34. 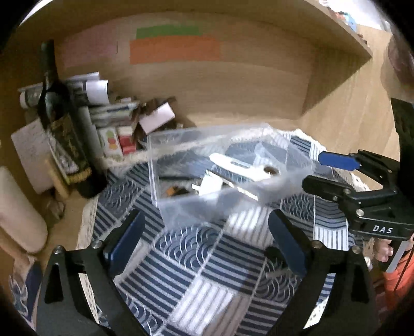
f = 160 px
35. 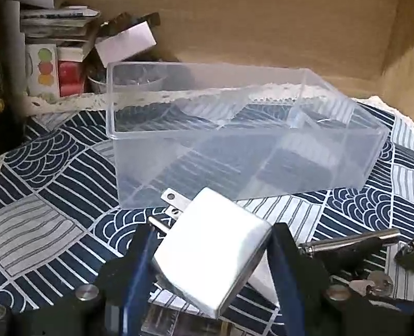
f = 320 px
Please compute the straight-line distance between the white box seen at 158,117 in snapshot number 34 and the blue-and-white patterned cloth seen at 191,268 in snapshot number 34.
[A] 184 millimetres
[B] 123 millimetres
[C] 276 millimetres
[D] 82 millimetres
C
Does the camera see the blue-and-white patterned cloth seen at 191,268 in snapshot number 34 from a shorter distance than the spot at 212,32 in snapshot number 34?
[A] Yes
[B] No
A
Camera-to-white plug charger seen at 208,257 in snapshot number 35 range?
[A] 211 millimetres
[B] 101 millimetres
B
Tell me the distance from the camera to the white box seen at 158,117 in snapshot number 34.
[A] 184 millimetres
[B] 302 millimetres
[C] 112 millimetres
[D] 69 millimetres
B
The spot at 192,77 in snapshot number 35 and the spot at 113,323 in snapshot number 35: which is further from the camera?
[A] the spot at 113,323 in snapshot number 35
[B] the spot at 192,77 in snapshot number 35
B
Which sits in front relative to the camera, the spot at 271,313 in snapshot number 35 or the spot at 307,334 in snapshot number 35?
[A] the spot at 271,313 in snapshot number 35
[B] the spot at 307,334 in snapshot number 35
B
